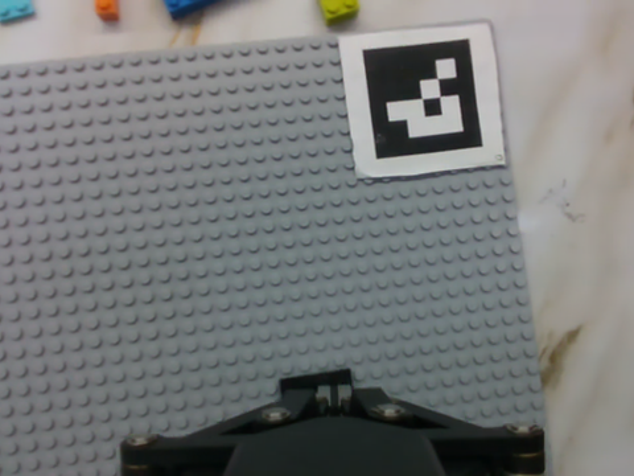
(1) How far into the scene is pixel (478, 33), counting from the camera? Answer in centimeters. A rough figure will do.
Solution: about 27 cm
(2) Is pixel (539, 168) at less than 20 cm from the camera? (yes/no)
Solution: no
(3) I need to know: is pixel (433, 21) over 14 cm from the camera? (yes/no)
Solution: yes
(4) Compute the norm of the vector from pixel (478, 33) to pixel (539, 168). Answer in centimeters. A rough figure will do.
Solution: about 7 cm
